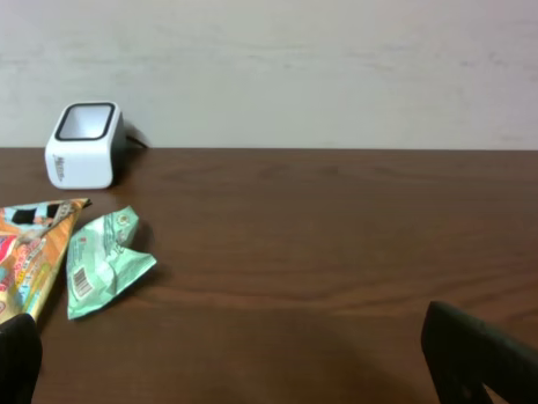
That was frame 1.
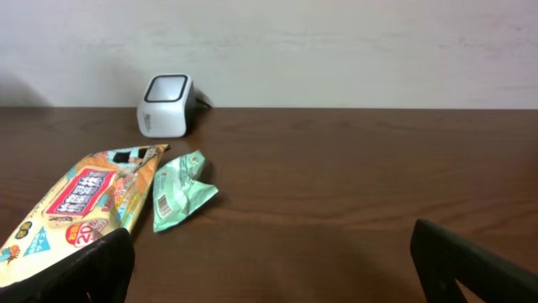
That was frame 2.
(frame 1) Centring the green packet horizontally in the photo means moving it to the right.
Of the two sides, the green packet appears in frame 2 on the left.
